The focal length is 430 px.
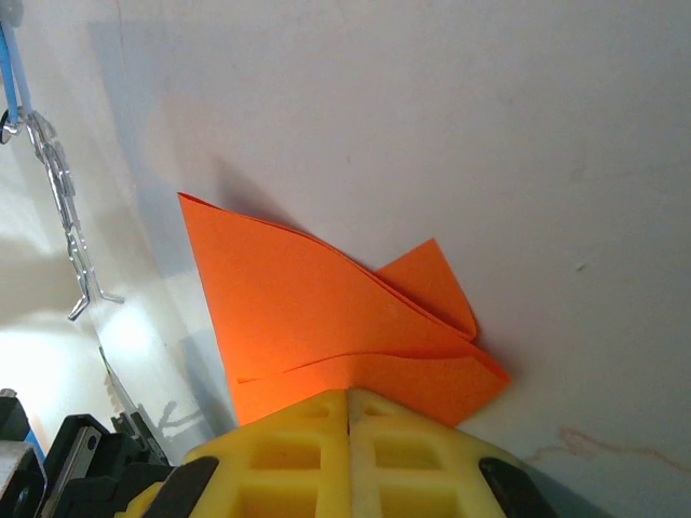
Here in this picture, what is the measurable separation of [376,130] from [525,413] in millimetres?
46

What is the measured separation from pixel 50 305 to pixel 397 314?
73.1cm

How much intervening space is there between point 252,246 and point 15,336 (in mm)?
699

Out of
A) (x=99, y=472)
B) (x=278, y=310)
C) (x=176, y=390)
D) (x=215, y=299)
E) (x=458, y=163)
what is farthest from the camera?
(x=176, y=390)

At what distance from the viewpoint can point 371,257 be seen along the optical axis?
7.4cm

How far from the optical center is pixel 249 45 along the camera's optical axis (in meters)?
0.083

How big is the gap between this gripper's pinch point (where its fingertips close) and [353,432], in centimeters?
2.3

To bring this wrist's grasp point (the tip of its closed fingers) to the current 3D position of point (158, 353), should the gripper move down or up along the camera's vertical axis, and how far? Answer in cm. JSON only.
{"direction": "down", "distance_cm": 3.0}

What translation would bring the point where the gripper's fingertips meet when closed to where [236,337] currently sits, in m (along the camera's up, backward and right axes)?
(0.009, -0.037, -0.034)

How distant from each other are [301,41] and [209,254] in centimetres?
7.0

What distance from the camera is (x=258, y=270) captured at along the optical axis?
10.4 cm

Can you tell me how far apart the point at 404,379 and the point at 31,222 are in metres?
0.708

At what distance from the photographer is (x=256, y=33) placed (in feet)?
0.262

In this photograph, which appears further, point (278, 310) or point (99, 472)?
point (99, 472)

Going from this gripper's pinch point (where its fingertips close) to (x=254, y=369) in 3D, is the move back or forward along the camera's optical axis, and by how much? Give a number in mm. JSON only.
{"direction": "forward", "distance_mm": 36}

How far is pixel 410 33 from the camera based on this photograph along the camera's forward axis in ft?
0.177

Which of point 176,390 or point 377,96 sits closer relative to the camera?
point 377,96

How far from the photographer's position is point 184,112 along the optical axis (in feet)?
0.390

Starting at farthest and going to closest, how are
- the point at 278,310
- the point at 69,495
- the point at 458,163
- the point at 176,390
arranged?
the point at 176,390 > the point at 69,495 > the point at 278,310 > the point at 458,163

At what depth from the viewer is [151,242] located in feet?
0.655

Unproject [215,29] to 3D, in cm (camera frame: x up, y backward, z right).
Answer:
(5.0, -9.1, -2.8)

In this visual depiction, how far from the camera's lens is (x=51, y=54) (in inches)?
9.66

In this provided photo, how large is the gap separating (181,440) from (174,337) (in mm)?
149

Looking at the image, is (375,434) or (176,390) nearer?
(375,434)

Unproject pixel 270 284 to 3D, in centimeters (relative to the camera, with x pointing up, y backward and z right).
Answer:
(-0.6, -10.3, -1.8)

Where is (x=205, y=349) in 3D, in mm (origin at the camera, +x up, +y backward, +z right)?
(-39, -183, -60)

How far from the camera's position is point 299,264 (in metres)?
0.090
